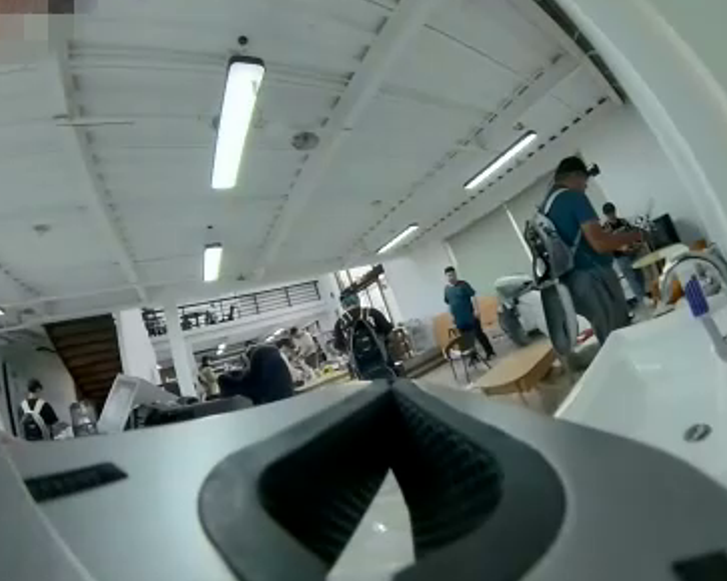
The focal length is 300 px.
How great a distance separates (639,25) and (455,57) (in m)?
1.96

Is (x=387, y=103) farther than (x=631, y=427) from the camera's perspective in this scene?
Yes

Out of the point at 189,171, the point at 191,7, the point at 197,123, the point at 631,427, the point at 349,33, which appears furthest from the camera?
the point at 189,171

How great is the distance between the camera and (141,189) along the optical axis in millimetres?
2392

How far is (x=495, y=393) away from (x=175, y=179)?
3.33 meters

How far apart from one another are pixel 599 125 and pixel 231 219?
17.928 ft

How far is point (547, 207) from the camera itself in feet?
5.36

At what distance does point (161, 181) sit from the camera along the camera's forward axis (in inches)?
94.45

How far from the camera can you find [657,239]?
9.142 ft

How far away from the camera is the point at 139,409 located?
0.27 metres

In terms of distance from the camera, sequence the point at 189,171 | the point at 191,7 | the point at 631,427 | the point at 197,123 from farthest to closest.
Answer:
1. the point at 189,171
2. the point at 197,123
3. the point at 191,7
4. the point at 631,427

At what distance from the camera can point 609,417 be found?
0.64 meters

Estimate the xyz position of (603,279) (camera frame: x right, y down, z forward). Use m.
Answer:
(1.376, -0.012, 1.455)

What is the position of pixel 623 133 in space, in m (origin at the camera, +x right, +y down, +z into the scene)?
(3.845, -2.162, 3.132)

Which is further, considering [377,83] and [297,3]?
[377,83]

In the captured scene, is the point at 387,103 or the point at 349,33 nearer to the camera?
the point at 349,33

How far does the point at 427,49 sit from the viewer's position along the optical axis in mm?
1867

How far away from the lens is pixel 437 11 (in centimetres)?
153.0

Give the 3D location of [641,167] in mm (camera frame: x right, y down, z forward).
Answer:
(4008, -1602, 3085)

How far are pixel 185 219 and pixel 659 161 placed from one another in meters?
6.20

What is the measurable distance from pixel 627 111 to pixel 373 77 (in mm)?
4112

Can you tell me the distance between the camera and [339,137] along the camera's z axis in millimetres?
2335

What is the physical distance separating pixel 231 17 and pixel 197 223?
2410mm
